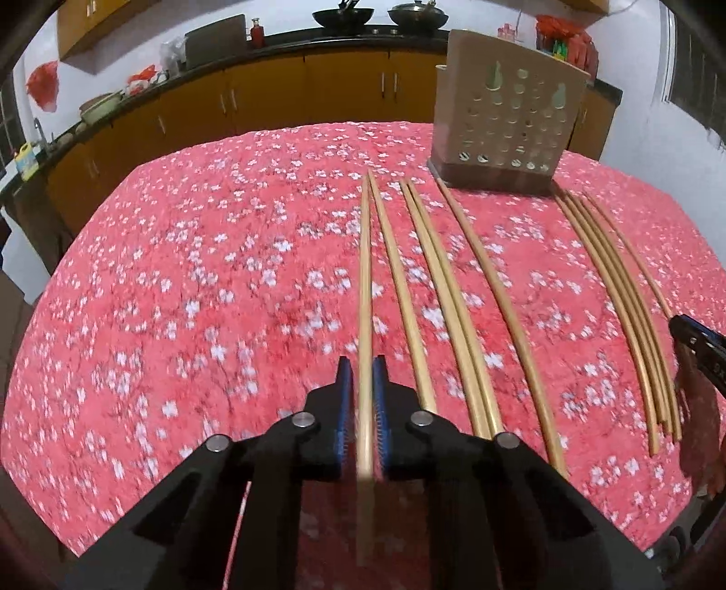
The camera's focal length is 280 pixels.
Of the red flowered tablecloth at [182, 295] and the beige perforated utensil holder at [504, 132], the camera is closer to the red flowered tablecloth.
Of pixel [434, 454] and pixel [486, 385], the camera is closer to pixel [434, 454].
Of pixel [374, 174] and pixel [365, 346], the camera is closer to pixel [365, 346].
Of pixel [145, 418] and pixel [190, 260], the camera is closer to pixel [145, 418].
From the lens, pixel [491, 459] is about 6.2 centimetres away.
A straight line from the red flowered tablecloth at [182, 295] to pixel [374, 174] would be 19.3 centimetres long.
